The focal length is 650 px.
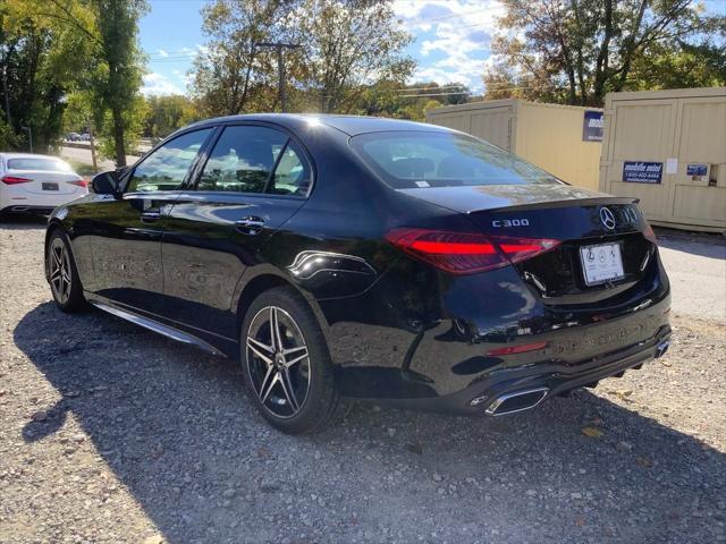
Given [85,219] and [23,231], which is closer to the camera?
[85,219]

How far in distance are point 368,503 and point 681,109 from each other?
36.2ft

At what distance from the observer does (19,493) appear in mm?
2797

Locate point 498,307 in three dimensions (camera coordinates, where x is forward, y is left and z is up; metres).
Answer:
(2.60, -0.55, -0.14)

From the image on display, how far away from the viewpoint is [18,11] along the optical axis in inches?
998

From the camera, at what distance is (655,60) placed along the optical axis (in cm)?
2405

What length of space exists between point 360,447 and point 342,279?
0.91 meters

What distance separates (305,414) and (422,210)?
1.15 metres

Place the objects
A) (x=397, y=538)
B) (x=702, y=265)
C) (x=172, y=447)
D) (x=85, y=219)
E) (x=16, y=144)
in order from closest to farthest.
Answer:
1. (x=397, y=538)
2. (x=172, y=447)
3. (x=85, y=219)
4. (x=702, y=265)
5. (x=16, y=144)

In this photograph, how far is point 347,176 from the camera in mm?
3068

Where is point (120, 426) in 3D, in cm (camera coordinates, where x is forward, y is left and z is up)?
(342, 128, -82)

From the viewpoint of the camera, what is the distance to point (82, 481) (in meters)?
2.89

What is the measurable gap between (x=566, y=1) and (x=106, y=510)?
26.0 meters

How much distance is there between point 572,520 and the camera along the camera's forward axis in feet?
8.61

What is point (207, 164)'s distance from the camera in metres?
3.98

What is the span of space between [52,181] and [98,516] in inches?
421

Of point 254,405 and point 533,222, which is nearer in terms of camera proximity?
point 533,222

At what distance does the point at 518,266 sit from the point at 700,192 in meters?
10.4

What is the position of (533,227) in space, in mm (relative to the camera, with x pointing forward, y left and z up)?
(2711, -716, 188)

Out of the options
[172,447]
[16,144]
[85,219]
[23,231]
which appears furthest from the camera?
[16,144]

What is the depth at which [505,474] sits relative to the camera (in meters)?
2.99

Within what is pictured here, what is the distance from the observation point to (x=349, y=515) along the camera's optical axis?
267 centimetres

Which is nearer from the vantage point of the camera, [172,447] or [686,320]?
[172,447]
